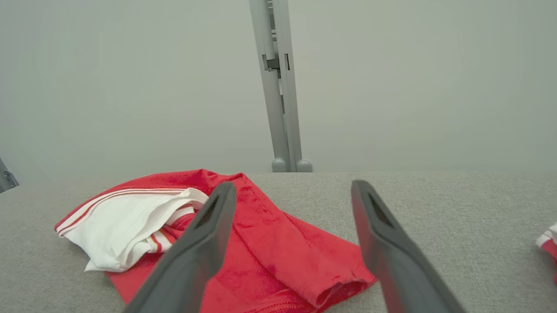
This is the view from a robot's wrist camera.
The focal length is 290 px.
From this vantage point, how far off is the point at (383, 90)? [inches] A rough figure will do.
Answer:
About 25in from the camera.
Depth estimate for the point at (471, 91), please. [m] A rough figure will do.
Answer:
Maybe 0.60m.
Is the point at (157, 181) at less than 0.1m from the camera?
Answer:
Nope.
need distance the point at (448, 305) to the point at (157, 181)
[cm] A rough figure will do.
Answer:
They're about 35cm apart.
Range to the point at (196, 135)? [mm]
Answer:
Approximately 794mm.
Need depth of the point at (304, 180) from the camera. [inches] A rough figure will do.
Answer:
Its depth is about 17in.
